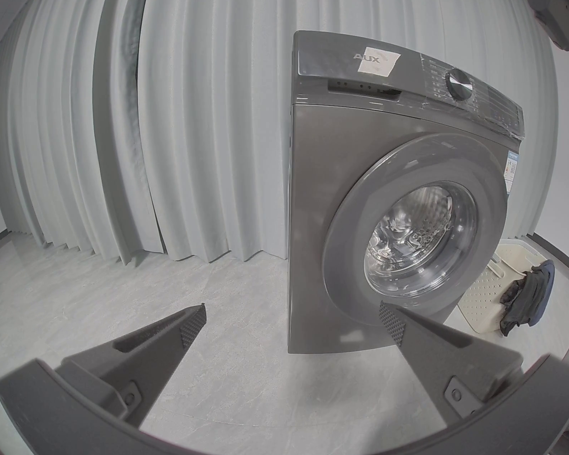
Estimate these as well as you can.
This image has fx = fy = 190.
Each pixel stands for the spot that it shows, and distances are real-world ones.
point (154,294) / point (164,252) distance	314 millimetres.
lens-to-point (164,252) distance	1015 millimetres.
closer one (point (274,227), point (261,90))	Point (261,90).
